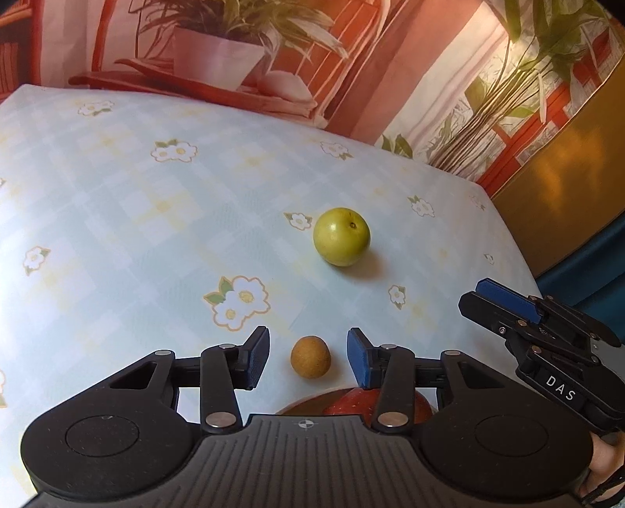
Q1. Check whether the width of the green fruit at (341, 235) is under 2 cm. (yes/no)
A1. no

Q2. What's the camera depth reading for the green fruit at (341, 235)? In cm, please.
A2. 22.3 cm

Q3. Judging by the image, how wide do you think the small brown round fruit at (311, 358) is? In cm, please.
A3. 2.6 cm

